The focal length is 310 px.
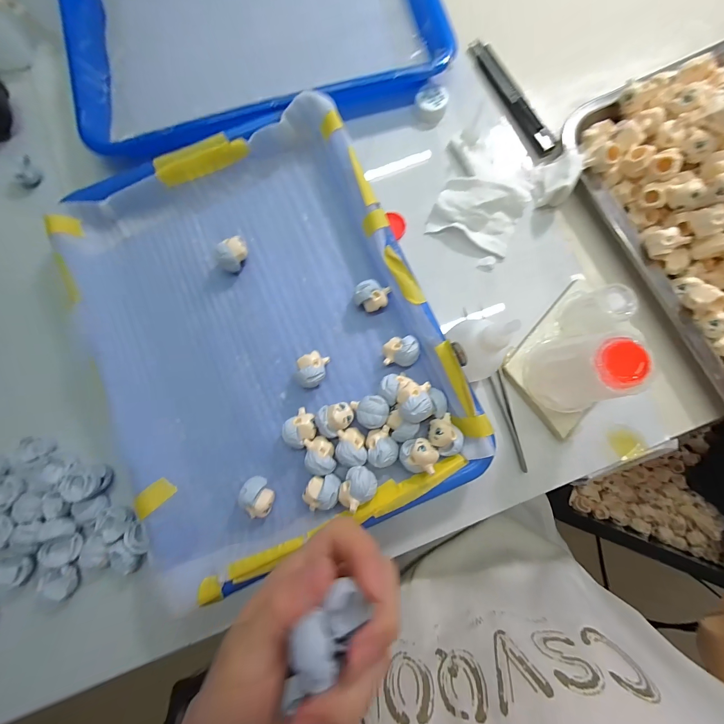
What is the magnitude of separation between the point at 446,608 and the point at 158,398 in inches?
11.04

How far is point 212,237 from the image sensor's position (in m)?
0.280

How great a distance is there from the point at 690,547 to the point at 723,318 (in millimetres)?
413

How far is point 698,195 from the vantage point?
23.0 cm

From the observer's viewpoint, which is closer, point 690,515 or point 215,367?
point 215,367

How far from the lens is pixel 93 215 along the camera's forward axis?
0.876 feet

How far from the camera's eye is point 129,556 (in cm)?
22.8

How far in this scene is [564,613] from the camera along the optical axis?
237 mm

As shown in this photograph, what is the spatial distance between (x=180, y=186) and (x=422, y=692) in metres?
0.412

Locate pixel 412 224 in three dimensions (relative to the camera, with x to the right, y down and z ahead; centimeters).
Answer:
(4.5, -12.2, 27.9)

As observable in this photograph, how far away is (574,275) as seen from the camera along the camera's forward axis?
0.265 meters

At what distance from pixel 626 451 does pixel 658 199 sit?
198 millimetres

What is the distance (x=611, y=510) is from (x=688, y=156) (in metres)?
0.414

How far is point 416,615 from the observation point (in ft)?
0.801

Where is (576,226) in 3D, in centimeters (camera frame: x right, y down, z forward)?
(19.1, -12.0, 27.9)

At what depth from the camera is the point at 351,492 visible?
0.215 metres

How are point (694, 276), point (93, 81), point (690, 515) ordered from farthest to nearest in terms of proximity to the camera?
point (690, 515), point (93, 81), point (694, 276)

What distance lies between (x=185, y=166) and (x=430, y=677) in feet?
1.380

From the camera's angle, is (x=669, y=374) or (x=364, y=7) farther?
(x=364, y=7)

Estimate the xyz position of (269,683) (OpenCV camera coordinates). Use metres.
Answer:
(-0.037, 0.129, 0.126)

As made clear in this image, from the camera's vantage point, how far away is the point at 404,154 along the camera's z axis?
0.957 feet

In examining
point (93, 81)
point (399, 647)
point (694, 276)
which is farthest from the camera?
point (93, 81)
